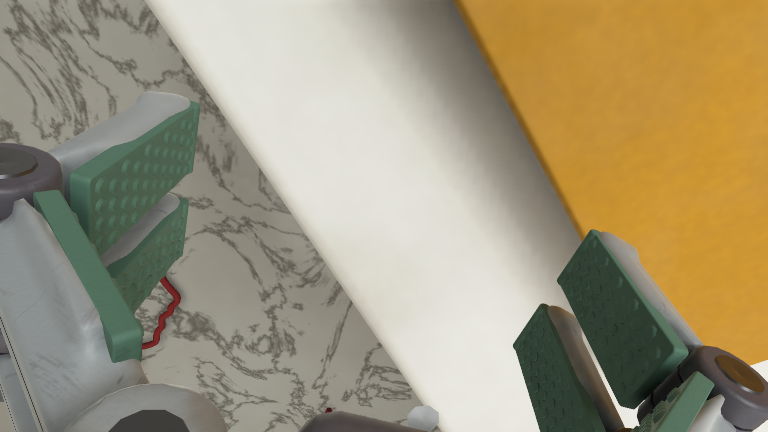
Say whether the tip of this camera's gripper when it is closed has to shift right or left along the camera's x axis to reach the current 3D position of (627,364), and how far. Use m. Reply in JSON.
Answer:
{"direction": "right", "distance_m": 0.057}

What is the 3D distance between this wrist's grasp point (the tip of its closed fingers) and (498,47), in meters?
0.081

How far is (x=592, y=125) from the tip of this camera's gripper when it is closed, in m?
0.096

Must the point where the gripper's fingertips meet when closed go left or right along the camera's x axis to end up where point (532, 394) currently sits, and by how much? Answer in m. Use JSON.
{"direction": "right", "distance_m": 0.046}

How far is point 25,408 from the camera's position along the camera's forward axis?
76mm

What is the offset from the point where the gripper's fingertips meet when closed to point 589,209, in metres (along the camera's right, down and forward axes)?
(0.087, -0.010, 0.052)

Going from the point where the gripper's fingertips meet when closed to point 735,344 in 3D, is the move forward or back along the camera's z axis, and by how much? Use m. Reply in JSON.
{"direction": "forward", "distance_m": 0.087}

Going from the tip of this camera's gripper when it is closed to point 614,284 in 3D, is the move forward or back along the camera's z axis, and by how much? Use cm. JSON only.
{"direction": "back", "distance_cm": 2.2}

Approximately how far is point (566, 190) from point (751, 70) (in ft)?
0.238

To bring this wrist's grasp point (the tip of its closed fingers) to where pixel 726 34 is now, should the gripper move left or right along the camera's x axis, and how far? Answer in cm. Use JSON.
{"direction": "right", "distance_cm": 11.7}

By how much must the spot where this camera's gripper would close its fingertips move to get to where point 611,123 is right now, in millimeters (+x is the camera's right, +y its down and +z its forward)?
(87, -42, 33)

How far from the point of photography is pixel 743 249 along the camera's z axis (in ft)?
0.639

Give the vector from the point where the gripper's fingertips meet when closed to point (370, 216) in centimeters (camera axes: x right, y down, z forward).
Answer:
(-0.6, -0.7, 10.4)

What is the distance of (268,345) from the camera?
4.284 feet

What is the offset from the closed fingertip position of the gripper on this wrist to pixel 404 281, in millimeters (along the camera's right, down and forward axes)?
(13, 30, 125)

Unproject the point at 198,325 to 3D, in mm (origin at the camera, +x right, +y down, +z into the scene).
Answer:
(-525, 310, 1276)

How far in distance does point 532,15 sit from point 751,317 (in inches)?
7.11

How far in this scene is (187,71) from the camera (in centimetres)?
91.9

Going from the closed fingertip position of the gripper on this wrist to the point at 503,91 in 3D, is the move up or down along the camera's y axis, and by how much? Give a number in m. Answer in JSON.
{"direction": "up", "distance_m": 0.058}

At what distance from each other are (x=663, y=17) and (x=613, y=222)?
0.080 m
